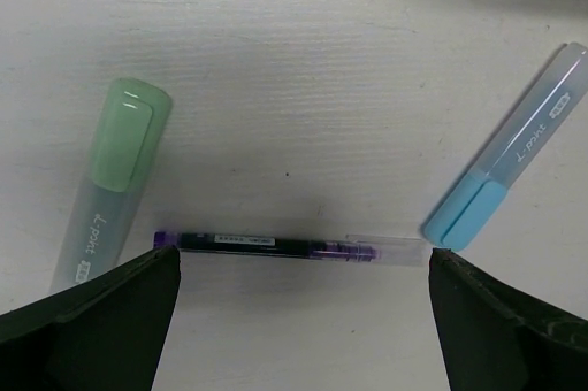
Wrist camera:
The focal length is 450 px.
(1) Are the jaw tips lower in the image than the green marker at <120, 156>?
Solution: yes
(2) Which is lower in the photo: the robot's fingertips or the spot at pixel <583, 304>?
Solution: the spot at pixel <583, 304>
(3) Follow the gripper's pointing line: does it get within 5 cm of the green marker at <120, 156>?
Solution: no
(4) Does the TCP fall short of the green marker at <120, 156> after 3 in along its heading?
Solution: no
